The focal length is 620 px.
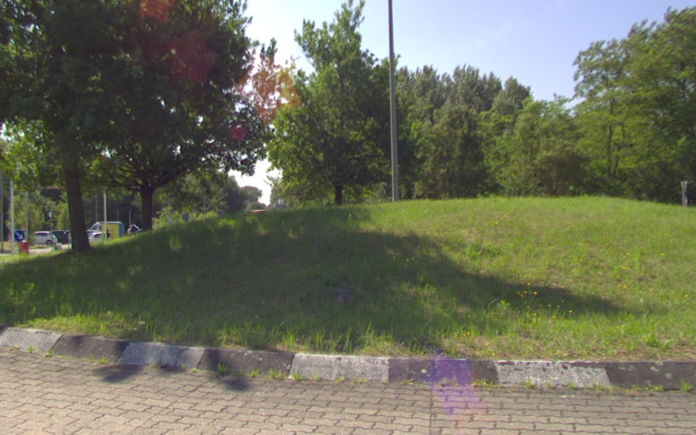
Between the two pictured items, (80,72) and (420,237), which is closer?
(80,72)

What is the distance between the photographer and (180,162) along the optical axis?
20540 millimetres

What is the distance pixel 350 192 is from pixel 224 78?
18.4 metres

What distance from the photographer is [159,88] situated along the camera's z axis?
10646mm

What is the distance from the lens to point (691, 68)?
135 ft

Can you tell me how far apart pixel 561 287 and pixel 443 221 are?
12.2ft

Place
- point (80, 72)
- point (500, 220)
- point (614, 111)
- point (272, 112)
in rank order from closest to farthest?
point (80, 72), point (500, 220), point (272, 112), point (614, 111)

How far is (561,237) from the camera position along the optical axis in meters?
10.1

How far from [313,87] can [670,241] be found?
1865cm

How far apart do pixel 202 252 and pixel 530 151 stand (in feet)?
100

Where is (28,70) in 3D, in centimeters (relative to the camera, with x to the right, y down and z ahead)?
(-545, -244, 1002)

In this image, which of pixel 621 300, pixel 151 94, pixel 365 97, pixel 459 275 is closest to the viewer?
pixel 621 300

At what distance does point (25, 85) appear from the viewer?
372 inches

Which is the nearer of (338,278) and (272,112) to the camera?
(338,278)

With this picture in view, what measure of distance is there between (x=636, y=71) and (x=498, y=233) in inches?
1338

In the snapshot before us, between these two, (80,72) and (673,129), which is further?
(673,129)

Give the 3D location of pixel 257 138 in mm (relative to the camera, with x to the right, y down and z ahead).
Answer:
(-3067, -2589, 20540)

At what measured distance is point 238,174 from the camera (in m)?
25.0

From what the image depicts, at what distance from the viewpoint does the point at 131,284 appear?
359 inches

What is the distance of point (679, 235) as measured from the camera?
10481mm

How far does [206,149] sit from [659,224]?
16028mm

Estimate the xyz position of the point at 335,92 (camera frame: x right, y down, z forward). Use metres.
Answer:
(-0.58, -5.14, 26.24)

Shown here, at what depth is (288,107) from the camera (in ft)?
89.1
